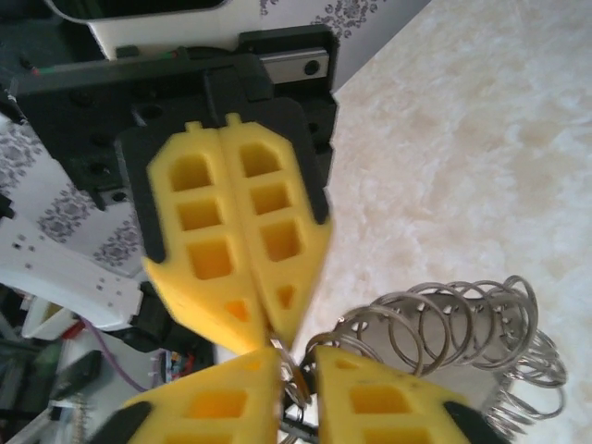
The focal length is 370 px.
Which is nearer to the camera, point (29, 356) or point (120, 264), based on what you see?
point (120, 264)

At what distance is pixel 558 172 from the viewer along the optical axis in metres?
0.34

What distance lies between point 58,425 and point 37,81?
924 millimetres

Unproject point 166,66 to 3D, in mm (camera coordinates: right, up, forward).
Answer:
(-38, 47, 107)

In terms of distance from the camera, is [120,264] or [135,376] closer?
[135,376]

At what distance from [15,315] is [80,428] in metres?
3.08

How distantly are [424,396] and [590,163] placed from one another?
373 mm

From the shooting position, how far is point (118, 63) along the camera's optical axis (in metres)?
0.11

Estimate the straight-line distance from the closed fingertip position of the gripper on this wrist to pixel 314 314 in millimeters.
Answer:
379

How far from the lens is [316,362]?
0.08m

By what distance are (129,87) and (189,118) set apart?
0.065 ft

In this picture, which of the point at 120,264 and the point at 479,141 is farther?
the point at 120,264

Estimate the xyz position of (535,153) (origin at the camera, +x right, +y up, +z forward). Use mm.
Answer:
(245, 75, 369)

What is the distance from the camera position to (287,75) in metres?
0.13

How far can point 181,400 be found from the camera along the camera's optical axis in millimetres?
66

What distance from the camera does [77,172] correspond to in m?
0.12

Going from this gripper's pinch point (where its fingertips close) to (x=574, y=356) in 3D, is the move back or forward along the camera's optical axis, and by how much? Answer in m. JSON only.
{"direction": "forward", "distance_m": 0.183}

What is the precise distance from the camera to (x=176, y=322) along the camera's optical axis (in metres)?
0.55

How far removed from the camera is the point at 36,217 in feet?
2.42

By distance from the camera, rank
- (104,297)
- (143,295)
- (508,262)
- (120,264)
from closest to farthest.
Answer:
(508,262) → (104,297) → (143,295) → (120,264)

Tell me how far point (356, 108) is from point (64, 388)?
2.683 ft

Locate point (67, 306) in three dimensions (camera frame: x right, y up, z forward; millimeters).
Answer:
(-278, -98, 437)

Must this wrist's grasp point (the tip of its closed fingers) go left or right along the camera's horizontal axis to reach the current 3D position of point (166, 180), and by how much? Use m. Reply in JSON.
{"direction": "left", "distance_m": 0.034}

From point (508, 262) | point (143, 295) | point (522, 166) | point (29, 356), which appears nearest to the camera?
point (508, 262)

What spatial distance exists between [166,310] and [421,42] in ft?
1.87

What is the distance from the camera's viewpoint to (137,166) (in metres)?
0.10

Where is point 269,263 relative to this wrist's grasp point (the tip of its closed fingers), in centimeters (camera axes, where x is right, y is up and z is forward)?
(-0.7, 2.6, 0.0)
